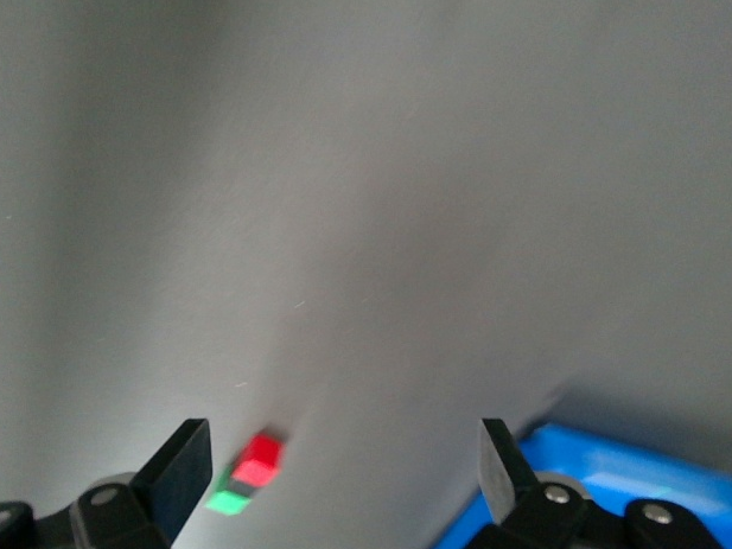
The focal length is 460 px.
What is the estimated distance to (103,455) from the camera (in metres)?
0.538

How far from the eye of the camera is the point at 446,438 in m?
0.524

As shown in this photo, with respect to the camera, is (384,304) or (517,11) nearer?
(517,11)

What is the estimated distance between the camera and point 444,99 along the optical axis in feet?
1.087

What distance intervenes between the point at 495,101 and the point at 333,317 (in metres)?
0.231

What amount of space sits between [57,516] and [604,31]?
38.0 centimetres

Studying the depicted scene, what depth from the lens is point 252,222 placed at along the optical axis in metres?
0.382

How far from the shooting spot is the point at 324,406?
0.496 m

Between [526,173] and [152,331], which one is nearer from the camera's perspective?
[526,173]

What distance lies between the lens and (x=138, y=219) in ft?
1.248

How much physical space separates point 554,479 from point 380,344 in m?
0.340

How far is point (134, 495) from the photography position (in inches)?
4.44

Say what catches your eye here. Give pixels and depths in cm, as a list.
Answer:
- red cube [262,455]: 50.7 cm

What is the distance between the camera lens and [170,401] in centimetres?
49.1

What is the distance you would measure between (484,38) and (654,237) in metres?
0.226

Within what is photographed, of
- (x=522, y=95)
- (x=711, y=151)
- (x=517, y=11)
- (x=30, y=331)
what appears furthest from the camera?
(x=30, y=331)

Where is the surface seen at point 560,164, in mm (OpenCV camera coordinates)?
(152, -86, 357)

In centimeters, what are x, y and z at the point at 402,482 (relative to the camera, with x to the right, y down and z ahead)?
(4.6, 25.7, 56.6)
